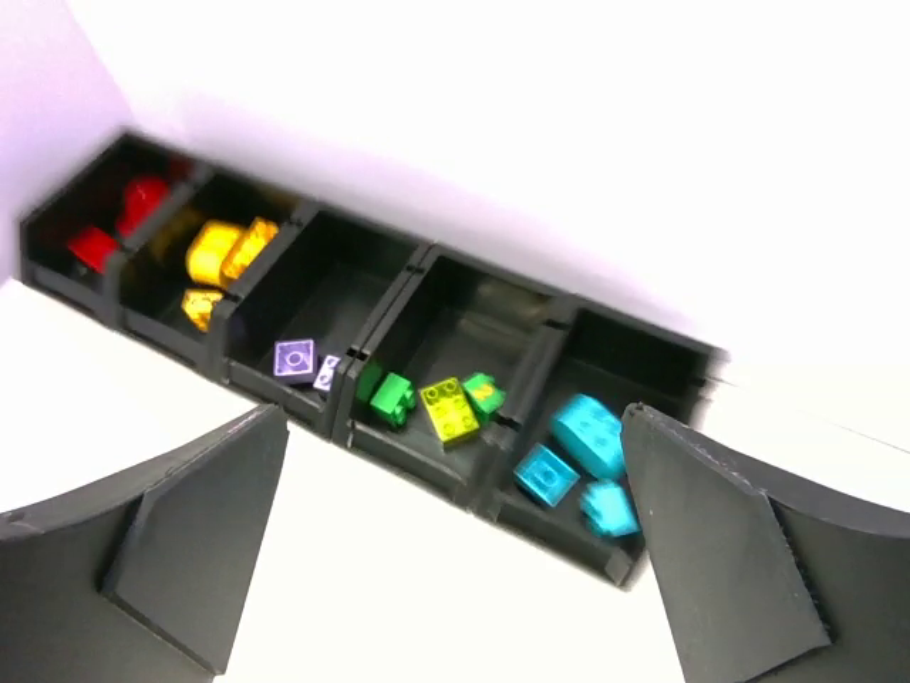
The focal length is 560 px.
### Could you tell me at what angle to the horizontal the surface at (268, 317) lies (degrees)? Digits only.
90

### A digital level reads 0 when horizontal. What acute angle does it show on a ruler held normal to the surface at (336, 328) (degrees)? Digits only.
90

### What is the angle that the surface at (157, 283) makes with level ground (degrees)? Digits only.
87

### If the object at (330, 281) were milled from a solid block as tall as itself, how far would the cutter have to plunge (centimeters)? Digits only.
7.6

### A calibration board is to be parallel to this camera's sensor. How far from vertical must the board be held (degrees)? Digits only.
59

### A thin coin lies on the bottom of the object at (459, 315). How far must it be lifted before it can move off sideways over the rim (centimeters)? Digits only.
7.5

